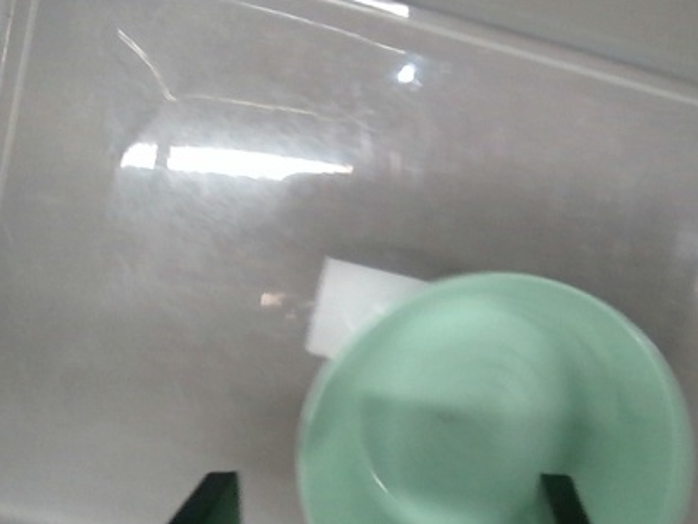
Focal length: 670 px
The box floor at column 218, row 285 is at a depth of 9.9 inches.
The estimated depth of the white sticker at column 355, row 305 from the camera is 9.8 inches.
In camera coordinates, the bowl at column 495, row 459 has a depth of 9.8 inches.
